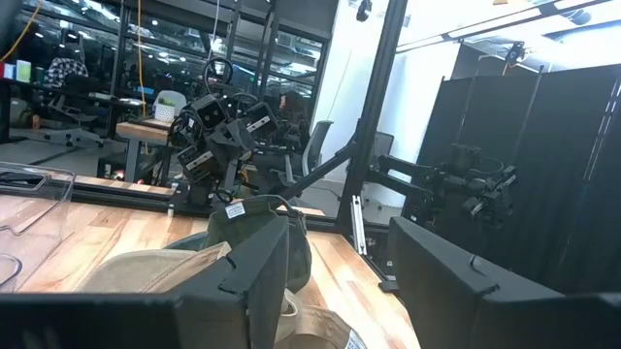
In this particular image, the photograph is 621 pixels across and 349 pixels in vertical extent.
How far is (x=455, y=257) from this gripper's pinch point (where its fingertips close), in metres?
0.043

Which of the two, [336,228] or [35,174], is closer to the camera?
[35,174]

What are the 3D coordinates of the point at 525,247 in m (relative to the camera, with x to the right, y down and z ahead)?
(1.412, 0.465, 2.064)

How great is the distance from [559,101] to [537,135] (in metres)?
0.236

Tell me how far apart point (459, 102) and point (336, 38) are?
1861 mm

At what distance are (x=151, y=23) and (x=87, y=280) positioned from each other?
4177 millimetres

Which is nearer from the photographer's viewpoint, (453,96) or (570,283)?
(570,283)

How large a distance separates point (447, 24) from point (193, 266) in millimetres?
3800

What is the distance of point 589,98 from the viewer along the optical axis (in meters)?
1.824

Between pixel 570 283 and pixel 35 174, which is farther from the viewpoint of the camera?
pixel 570 283

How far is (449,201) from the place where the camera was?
0.852m

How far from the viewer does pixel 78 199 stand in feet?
2.139

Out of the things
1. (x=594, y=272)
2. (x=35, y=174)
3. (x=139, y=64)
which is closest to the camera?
(x=35, y=174)

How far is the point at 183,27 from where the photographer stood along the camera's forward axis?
146.75 inches

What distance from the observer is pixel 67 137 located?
149.45 inches

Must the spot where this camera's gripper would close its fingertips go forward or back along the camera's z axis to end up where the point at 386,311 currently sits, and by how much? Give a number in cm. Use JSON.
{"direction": "forward", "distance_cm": 39.5}

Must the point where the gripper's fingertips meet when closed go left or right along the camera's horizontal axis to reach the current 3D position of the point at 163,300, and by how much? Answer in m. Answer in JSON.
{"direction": "left", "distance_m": 0.027}

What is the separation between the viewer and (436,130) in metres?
2.919

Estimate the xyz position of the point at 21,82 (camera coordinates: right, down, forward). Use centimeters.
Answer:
(-317.5, -103.6, 340.1)

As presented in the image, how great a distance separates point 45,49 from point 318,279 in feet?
14.912

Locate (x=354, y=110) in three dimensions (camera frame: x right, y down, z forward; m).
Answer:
(0.538, -0.863, 4.017)

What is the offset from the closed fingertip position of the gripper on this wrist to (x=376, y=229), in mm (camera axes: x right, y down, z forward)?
(166, 122, 748)

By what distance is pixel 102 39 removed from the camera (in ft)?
11.879

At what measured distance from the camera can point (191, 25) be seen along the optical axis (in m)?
3.731

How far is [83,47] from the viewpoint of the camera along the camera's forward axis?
3.596m

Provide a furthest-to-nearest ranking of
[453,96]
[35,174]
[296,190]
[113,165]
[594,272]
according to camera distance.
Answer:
[453,96] > [113,165] > [594,272] > [296,190] > [35,174]

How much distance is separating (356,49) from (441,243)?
4164 mm
